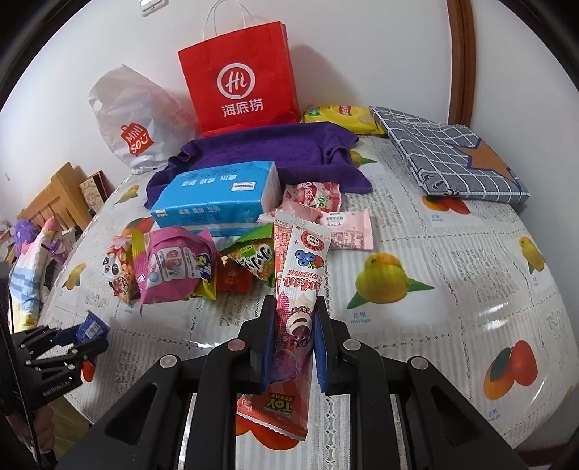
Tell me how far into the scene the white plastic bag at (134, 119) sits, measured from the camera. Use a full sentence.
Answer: The photo places the white plastic bag at (134, 119) at a depth of 35.3 cm.
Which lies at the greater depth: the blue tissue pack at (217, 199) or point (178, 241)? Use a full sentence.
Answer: Comparing how far the blue tissue pack at (217, 199) and point (178, 241) are from the camera, the farther is the blue tissue pack at (217, 199).
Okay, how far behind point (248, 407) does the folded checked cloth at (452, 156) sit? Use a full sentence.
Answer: Taking point (248, 407) as the reference, the folded checked cloth at (452, 156) is farther away by 23.8 cm.
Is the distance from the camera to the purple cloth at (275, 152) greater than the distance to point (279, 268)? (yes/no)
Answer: Yes.
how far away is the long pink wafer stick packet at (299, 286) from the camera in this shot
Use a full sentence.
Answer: The camera is separated from the long pink wafer stick packet at (299, 286) by 11.0 cm.
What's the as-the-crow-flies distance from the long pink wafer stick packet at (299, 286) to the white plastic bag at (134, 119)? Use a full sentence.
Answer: The long pink wafer stick packet at (299, 286) and the white plastic bag at (134, 119) are 54.3 cm apart.
